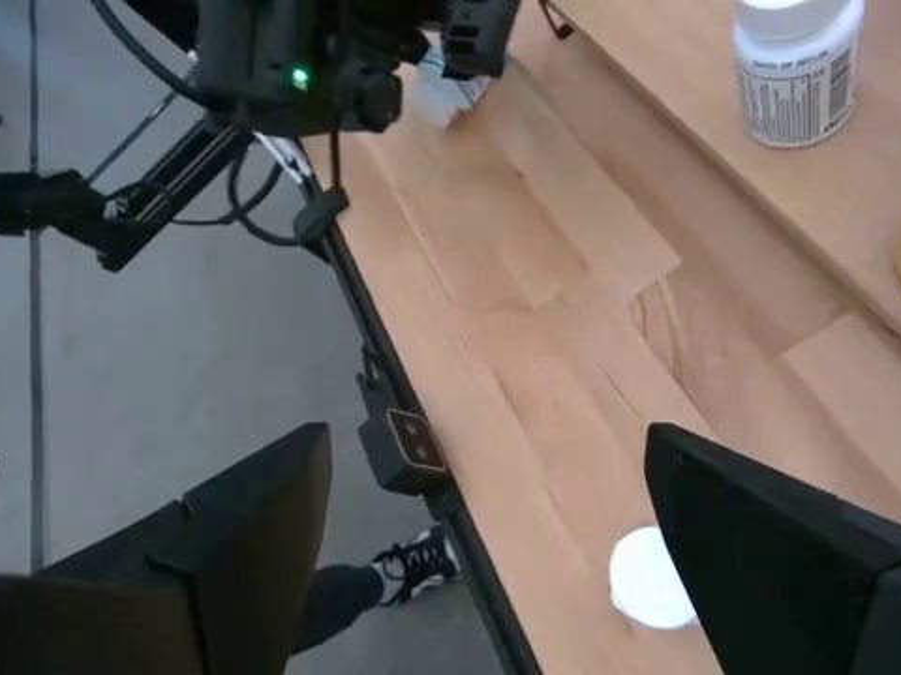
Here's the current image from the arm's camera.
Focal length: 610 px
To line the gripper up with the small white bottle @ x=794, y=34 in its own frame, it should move 140 mm right and 89 mm up.
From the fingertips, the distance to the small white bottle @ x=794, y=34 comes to 254 mm.
